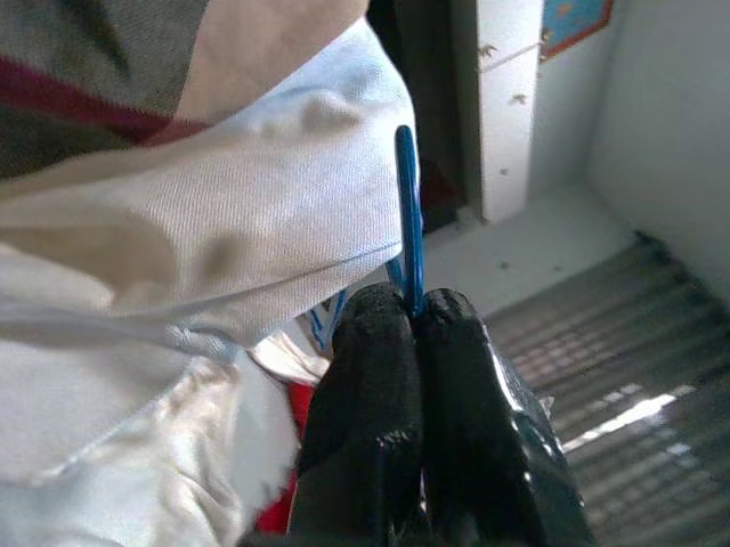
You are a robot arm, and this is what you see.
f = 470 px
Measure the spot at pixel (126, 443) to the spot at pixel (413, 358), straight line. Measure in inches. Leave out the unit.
8.0

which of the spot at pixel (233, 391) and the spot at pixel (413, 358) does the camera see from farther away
spot at pixel (233, 391)

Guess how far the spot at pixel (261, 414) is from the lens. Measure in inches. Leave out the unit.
18.9

